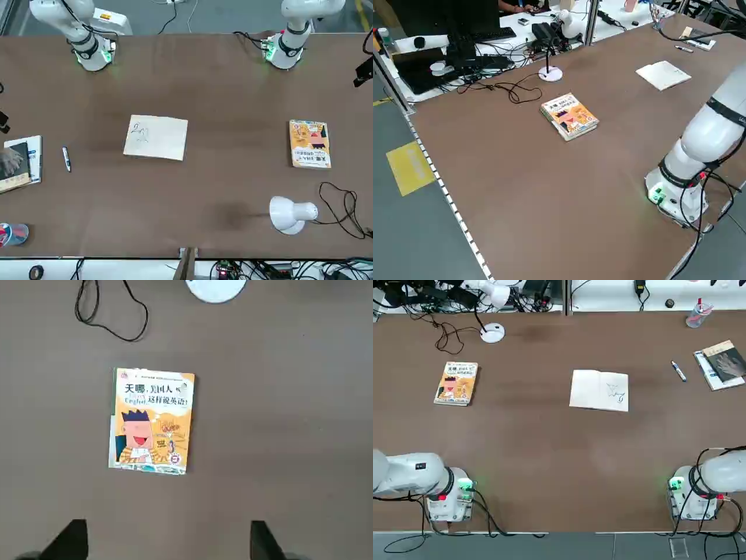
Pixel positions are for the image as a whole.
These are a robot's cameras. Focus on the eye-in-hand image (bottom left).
### Estimate the camera's range to pixel (x=166, y=472). Report lengths in m. Round it. Leave out the unit.
0.67

### Distance between the orange-yellow cartoon book @ (x=152, y=422) and pixel (x=321, y=380) please
Report lengths in m. Round it. Leave out the unit.
0.41

### Report the depth value at the orange-yellow cartoon book @ (x=152, y=422). Report lengths in m. Round it. Leave out the unit.
0.65

### Pixel (x=58, y=396) — depth? Report lengths in m. Round it. Leave out the unit.
0.67

### What is the distance between the camera and pixel (x=325, y=289)? Report lengths in m. Round it. Leave out the unit.
0.63

### How far off is pixel (x=300, y=421) from whoever took this picture? Report lengths in m. Round it. Leave out the unit.
0.67

